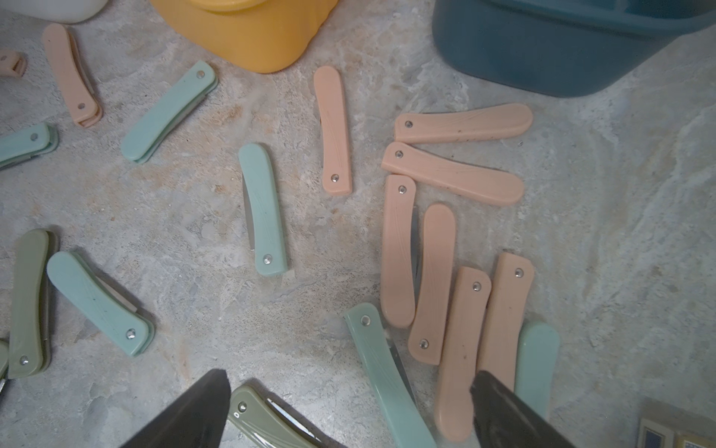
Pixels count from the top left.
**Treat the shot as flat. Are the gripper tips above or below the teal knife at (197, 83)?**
below

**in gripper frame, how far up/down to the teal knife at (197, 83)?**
101 mm up

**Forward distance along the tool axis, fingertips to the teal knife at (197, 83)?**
182 mm

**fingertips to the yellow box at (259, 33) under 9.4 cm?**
no

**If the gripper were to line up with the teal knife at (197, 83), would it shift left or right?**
left

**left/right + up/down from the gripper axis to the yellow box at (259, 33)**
63 mm left; 127 mm up

